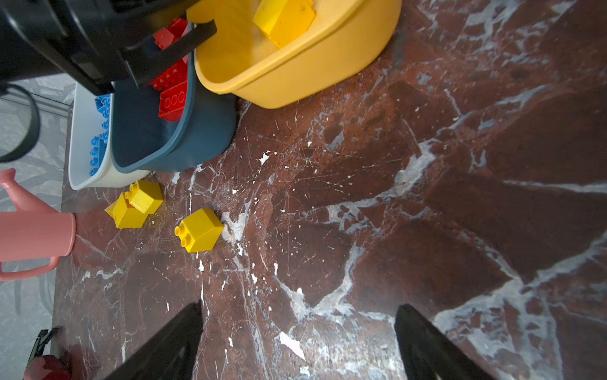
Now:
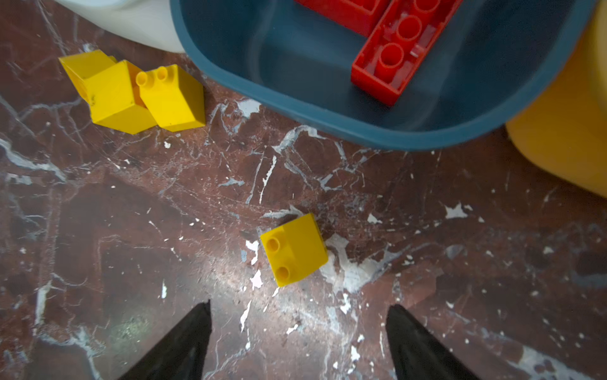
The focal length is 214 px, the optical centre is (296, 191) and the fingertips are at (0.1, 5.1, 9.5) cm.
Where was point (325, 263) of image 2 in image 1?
[222, 232]
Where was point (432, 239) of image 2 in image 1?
[260, 180]
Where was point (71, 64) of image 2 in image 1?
[109, 209]
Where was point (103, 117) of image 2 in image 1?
[119, 222]
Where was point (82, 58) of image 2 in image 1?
[112, 204]
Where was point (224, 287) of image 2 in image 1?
[190, 283]
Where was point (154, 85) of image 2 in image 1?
[132, 194]
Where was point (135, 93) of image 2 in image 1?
[127, 202]
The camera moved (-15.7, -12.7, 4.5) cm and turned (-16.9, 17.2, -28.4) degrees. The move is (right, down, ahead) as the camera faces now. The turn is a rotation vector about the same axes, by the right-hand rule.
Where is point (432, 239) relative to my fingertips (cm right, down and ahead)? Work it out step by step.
In image 1: (260, 180)
Lens distortion: small
With the camera's turn undone = (260, 180) rotated by (16.9, -17.2, 28.4) degrees = (214, 75)
Disparity in x = 214 - 432 = -218 px
Pixels from centre = 214 - 296 = -82 px
Depth = (focal length * move right - pixels from centre * move ahead) / disparity = (214 * (-15.7) - (-82) * 4.5) / (-218) = (-3359.8 - (-369)) / (-218) = -2990.8 / (-218) = 13.7 cm
Right of the camera ≈ 8.8 cm
Down from the camera ≈ 2.9 cm
Offset = (right, down, depth) - fingertips = (8.8, 2.9, 13.7) - (0.1, 5.1, 9.5) = (8.7, -2.2, 4.2) cm
Between the fingers? no
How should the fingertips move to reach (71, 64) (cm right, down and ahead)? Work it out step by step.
In image 1: (109, 209)
Lens distortion: small
With the camera's turn undone = (109, 209) rotated by (16.9, -17.2, 28.4) degrees = (-40, -28)
Disparity in x = -40 - 71 = -111 px
Pixels from centre = -40 - 296 = -336 px
Depth = (focal length * move right - pixels from centre * move ahead) / disparity = (214 * (-15.7) - (-336) * 4.5) / (-111) = (-3359.8 - (-1512)) / (-111) = -1847.8 / (-111) = 16.6 cm
Right of the camera ≈ -17.5 cm
Down from the camera ≈ -9.2 cm
Offset = (right, down, depth) - fingertips = (-17.5, -9.2, 16.6) - (0.1, 5.1, 9.5) = (-17.6, -14.3, 7.1) cm
Between the fingers? no
